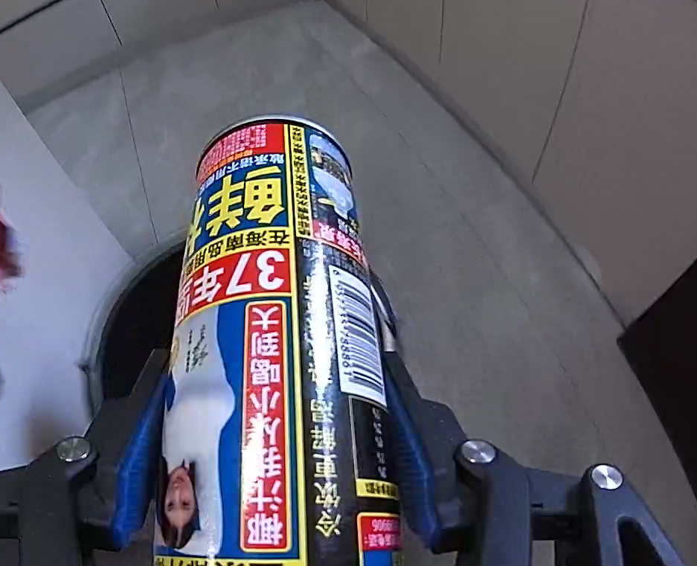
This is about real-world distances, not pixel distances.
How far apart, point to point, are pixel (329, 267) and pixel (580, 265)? 118 centimeters
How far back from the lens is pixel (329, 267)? 10 centimeters
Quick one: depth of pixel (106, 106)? 150 centimeters
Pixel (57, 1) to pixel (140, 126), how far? 64 centimeters
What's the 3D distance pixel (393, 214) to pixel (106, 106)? 120 centimeters
